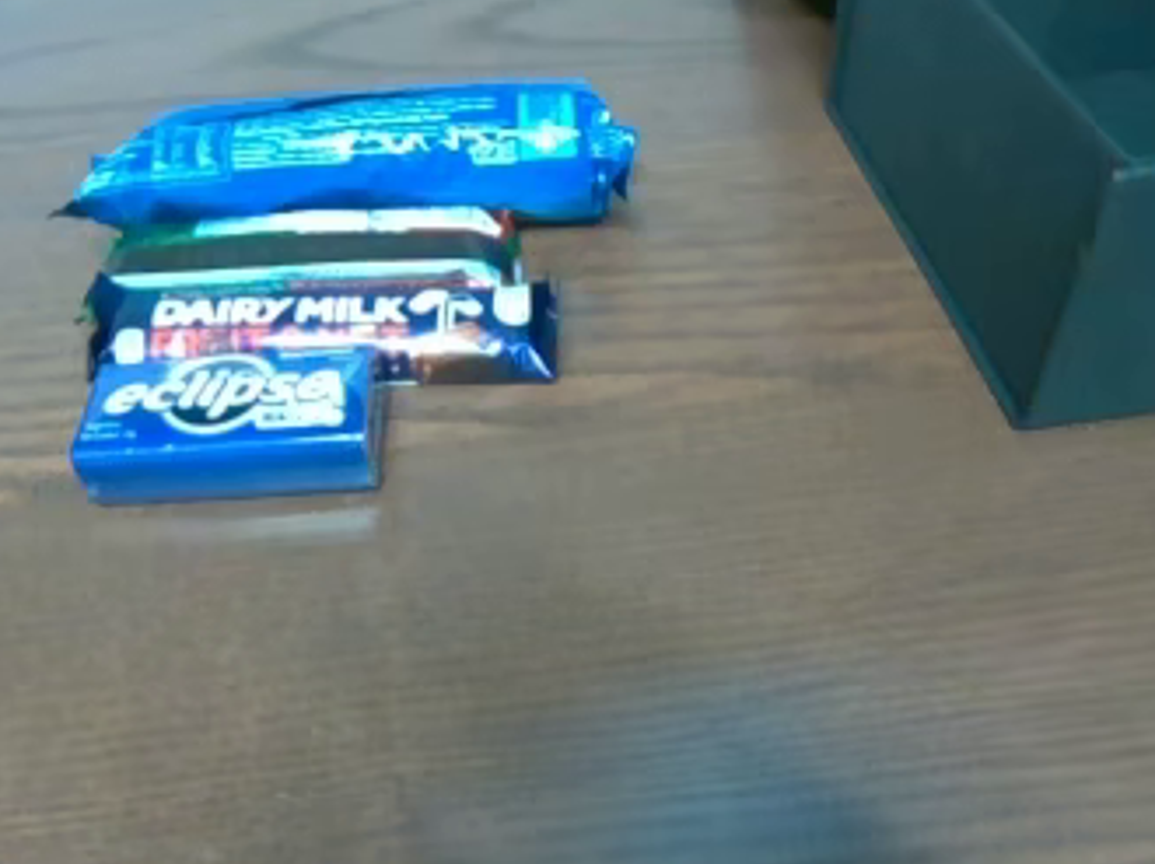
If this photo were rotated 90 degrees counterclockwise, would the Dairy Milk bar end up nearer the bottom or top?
bottom
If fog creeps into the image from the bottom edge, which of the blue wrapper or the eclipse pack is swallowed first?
the eclipse pack
